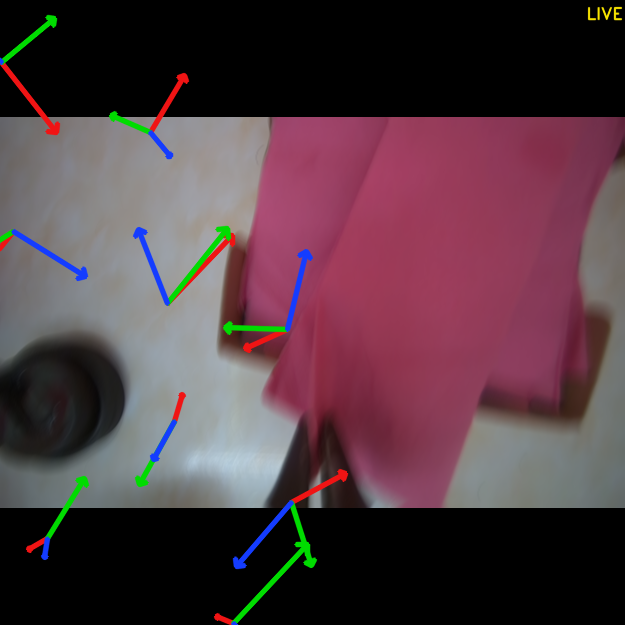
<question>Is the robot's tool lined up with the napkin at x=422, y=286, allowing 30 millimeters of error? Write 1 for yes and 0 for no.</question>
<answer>0</answer>
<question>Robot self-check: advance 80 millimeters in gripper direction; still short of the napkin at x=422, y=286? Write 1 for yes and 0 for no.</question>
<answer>0</answer>
